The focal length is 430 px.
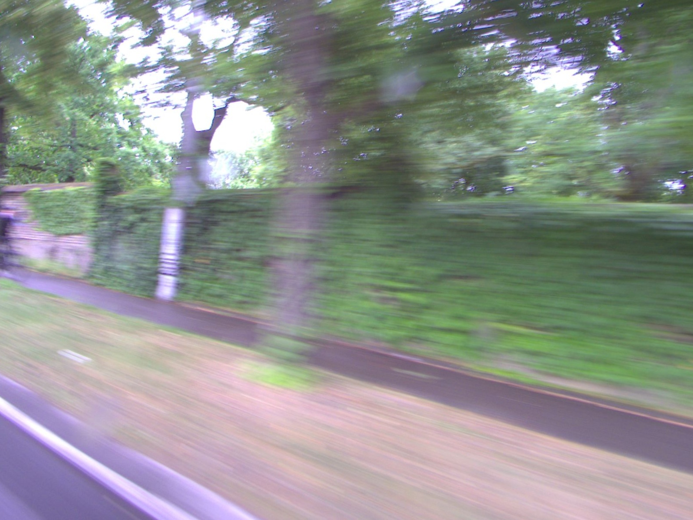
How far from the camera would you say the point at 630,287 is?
18.2 feet

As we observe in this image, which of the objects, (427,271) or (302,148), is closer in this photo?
(302,148)

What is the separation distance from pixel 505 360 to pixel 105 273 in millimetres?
9798

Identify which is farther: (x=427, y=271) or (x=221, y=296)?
(x=221, y=296)

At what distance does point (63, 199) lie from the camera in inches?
505

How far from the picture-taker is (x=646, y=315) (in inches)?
215

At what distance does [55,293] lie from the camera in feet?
27.2

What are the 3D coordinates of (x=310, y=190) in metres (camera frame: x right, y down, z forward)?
(-0.35, -0.66, 4.25)

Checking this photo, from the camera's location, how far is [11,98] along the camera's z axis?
296 inches

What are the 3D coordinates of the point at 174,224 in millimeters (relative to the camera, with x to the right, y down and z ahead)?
(-3861, -771, 9595)

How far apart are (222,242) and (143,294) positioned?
2.43m

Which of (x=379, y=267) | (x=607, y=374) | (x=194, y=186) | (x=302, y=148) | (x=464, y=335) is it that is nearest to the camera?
(x=302, y=148)

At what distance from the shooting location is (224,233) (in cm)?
922

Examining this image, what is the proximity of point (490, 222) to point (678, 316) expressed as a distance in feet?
8.49

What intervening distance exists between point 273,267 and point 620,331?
6037 mm

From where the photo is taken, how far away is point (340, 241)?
26.0ft

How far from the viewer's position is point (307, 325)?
436cm

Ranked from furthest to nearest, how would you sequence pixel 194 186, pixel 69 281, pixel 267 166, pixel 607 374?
1. pixel 267 166
2. pixel 69 281
3. pixel 194 186
4. pixel 607 374

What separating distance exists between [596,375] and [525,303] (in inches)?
50.0

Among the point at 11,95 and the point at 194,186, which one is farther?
the point at 194,186

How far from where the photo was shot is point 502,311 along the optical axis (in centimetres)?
630

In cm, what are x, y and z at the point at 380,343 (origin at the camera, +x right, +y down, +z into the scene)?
(58, 134, 709)

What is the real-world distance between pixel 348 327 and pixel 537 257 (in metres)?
3.15
